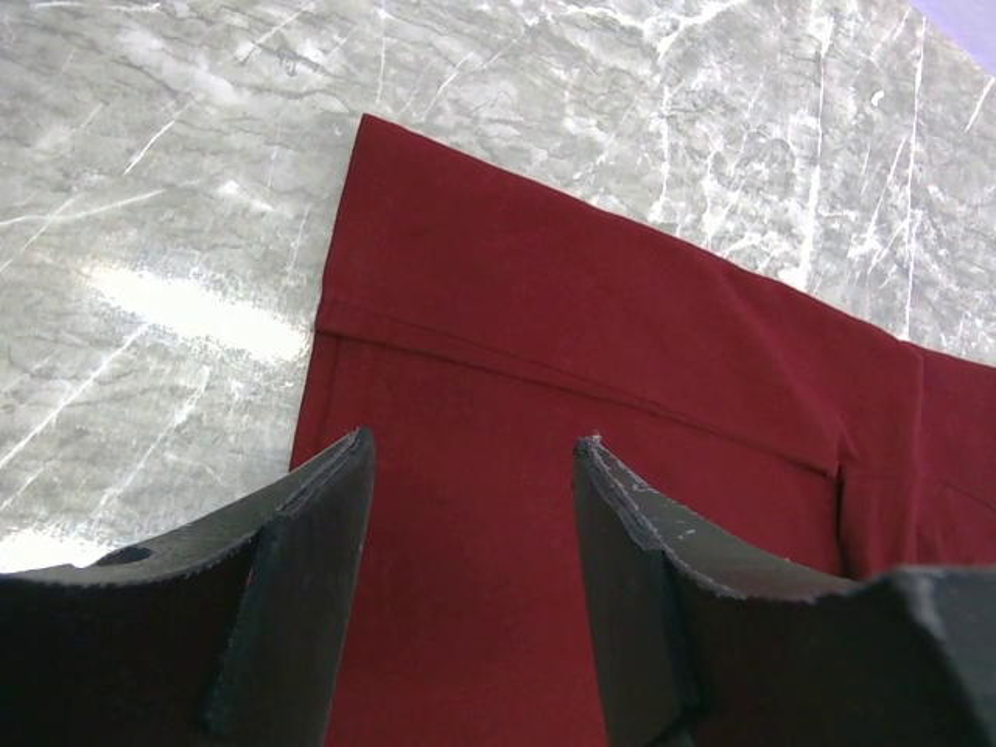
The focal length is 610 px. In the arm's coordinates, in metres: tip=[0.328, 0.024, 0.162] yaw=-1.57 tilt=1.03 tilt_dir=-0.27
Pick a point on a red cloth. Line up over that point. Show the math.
Red cloth: pixel (506, 319)
Where the gripper would land: (356, 439)
Offset right in the picture ≈ 0.073 m
Offset up in the picture ≈ 0.062 m
Picture right, in the arm's axes = (cos(yaw), sin(yaw)) = (cos(-1.57), sin(-1.57)) = (0.001, -1.000)
Picture up, in the arm's axes = (-sin(yaw), cos(yaw)) = (1.000, 0.001)
Move = offset right × picture right + offset up × picture up = 0.073 × (0.001, -1.000) + 0.062 × (1.000, 0.001) = (0.062, -0.073) m
Goal = tip + move = (0.328, 0.024) + (0.062, -0.073) = (0.390, -0.049) m
Length of the move = √(0.062² + (-0.073)²) = 0.096 m
Already lined up (within 0.02 m)? 0.096 ≥ 0.02, so no
